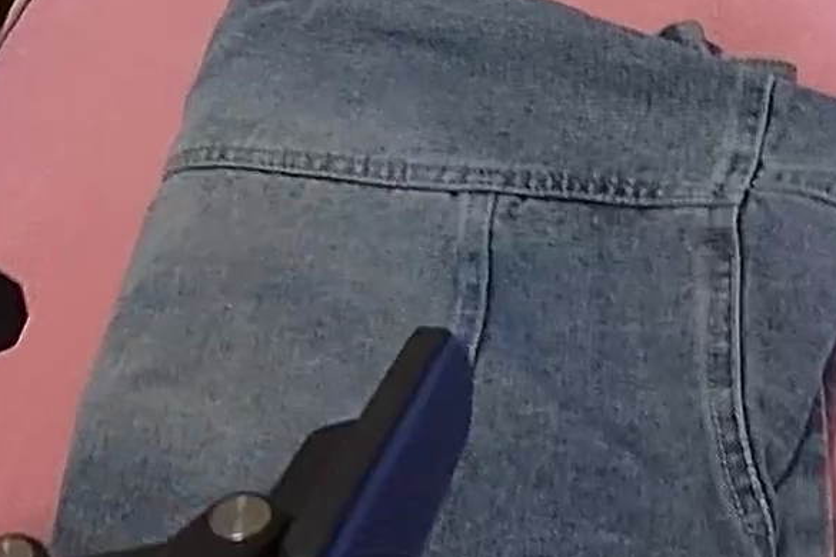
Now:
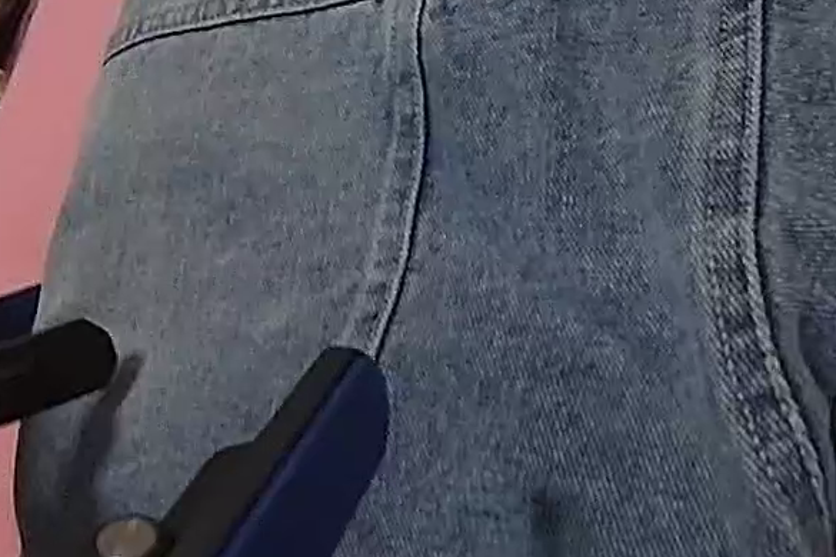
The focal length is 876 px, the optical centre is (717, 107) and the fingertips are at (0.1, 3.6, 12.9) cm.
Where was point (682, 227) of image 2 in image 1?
[694, 389]
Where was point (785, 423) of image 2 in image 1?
[758, 504]
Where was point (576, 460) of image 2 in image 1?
[615, 523]
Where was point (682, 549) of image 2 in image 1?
out of view
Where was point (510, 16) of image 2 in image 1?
[563, 232]
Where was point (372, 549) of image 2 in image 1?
out of view
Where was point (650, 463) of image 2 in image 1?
[661, 527]
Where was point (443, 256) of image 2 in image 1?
[496, 387]
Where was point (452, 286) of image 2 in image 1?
[504, 408]
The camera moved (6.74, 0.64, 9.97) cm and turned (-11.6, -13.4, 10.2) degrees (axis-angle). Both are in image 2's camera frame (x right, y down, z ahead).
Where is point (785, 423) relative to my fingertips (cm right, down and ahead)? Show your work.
Match in image 1: (758, 504)
Lens distortion: large, but it mostly cancels out here
Corrected for the turn = (758, 504) rotated by (11.6, 13.4, -10.2) degrees = (1013, 288)
Shift in x = 1013 - 785 = 228 px
Pixels from centre = 1013 - 717 = 296 px
Depth = (focal length * move right - pixels from centre * move ahead) / shift = (876 * 6.74 - 296 * 9.97) / 228 = (5904.24 - 2951.12) / 228 = 2953.12 / 228 = 13.0 cm
Right of the camera: about 1.0 cm
Down from the camera: about 4.9 cm
Offset = (right, down, depth) - fingertips = (1.0, 4.9, 13.0) - (0.1, 3.6, 12.9) = (0.9, 1.3, 0.1) cm
Is that point where the fingertips would close? maybe
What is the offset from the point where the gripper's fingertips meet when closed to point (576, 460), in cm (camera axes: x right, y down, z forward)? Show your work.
Match in image 1: (615, 523)
Lens distortion: large, but it mostly cancels out here
Corrected for the turn = (615, 523) rotated by (11.6, 13.4, -10.2) degrees = (876, 318)
Shift in x = 876 - 576 = 300 px
Pixels from centre = 876 - 717 = 159 px
Depth = (focal length * move right - pixels from centre * move ahead) / shift = (876 * 6.74 - 159 * 9.97) / 300 = (5904.24 - 1585.23) / 300 = 4319.01 / 300 = 14.4 cm
Right of the camera: about -2.5 cm
Down from the camera: about 6.2 cm
Offset = (right, down, depth) - fingertips = (-2.5, 6.2, 14.4) - (0.1, 3.6, 12.9) = (-2.6, 2.6, 1.5) cm
Is that point where the fingertips would close? no
